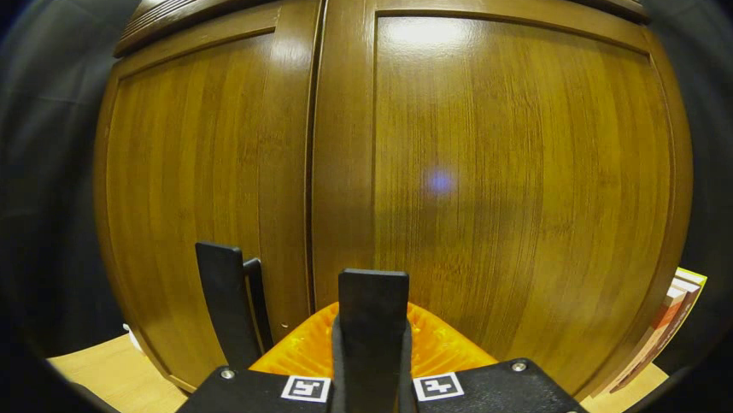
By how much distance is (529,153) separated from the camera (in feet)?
0.412

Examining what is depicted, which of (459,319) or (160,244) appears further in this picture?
(160,244)

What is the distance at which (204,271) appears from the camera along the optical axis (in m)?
0.137

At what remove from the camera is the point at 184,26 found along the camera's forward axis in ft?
0.515

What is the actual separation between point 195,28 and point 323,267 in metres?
0.250

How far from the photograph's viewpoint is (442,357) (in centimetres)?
8.5

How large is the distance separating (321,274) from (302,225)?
0.036 m

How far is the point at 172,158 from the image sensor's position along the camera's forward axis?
17.5 cm

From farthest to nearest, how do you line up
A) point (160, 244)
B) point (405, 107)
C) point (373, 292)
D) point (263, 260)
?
point (160, 244) > point (263, 260) > point (405, 107) > point (373, 292)

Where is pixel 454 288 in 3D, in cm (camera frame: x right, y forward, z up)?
(4.9, 14.3, -5.4)

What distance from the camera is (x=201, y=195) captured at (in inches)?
6.84

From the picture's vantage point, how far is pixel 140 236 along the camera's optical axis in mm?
195

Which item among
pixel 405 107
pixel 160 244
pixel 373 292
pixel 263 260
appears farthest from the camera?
pixel 160 244

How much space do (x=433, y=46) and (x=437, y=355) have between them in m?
0.171

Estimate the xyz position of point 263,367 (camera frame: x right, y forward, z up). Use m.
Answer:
(-0.038, 0.080, -0.069)

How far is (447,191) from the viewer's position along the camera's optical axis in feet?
0.452

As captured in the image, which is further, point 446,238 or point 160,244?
point 160,244

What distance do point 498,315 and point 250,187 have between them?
0.180 m

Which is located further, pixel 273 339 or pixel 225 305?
pixel 273 339

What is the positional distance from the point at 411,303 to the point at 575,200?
0.373 feet

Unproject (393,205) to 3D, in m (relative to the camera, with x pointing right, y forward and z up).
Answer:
(0.014, 0.144, 0.000)

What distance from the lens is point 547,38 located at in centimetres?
10.8

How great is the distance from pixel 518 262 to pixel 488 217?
0.121 feet
